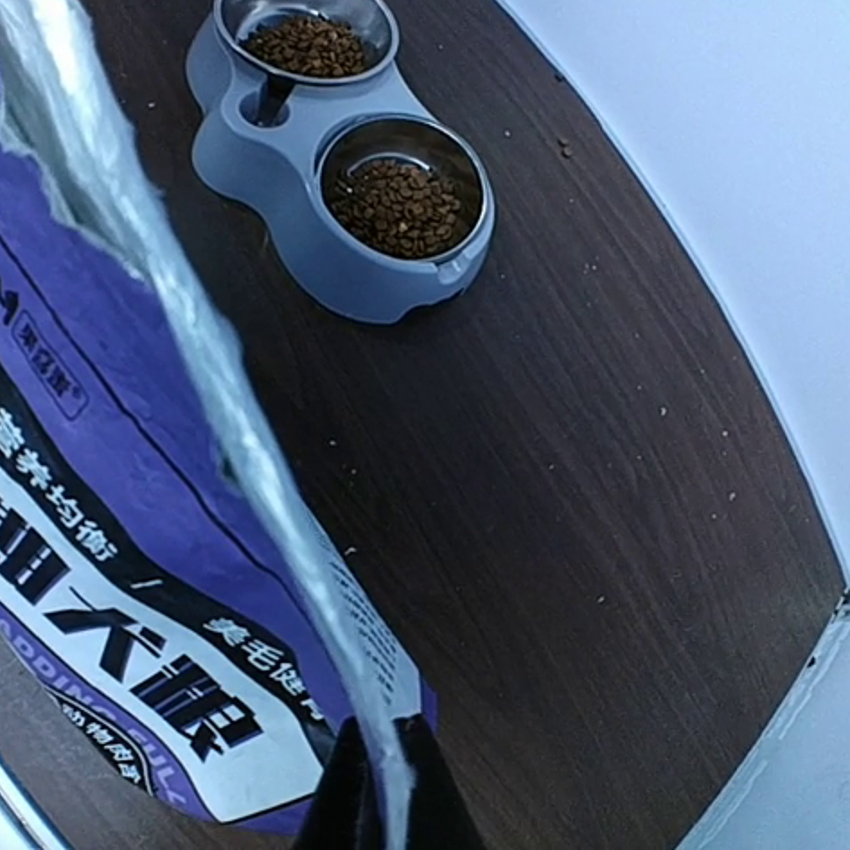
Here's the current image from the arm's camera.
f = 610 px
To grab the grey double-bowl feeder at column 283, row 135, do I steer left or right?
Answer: left
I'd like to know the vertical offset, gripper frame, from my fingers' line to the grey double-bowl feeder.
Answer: 4.2 inches up
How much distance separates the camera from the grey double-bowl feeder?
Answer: 14.2 inches
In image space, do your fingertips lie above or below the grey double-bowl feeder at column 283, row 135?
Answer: below
